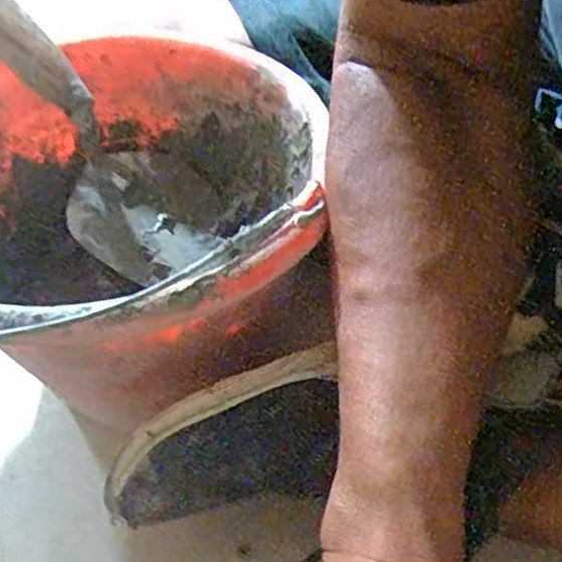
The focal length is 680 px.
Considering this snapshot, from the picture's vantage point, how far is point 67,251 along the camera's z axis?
46.5 centimetres

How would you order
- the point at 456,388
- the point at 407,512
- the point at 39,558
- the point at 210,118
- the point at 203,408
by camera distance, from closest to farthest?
the point at 407,512 → the point at 456,388 → the point at 203,408 → the point at 39,558 → the point at 210,118

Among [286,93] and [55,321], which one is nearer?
[55,321]

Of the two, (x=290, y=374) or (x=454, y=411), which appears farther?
(x=290, y=374)

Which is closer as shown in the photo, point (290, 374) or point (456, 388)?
point (456, 388)

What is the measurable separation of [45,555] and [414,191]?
28.9 cm

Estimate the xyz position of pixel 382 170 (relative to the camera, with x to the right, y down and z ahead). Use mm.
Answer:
(45, -48, 300)

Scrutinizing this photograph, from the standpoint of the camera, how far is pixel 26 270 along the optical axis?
44.0cm

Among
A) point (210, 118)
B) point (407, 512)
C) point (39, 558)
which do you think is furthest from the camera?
point (210, 118)

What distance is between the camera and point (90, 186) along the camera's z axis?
17.77 inches

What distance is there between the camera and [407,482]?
257 millimetres

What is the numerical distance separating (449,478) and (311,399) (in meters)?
0.092

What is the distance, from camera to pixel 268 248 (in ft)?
1.033

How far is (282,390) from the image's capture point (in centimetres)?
33.0

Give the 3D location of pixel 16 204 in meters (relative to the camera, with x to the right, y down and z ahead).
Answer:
(-0.166, -0.047, 0.461)

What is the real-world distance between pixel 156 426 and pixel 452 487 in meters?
0.139

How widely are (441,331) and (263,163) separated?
7.91 inches

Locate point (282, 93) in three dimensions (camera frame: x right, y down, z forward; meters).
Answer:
(0.002, -0.108, 0.412)

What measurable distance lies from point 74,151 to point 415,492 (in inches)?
13.37

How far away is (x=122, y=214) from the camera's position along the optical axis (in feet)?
1.477

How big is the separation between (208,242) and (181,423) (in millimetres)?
165

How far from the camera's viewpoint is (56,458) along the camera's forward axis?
0.430m

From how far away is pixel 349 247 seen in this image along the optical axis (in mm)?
305
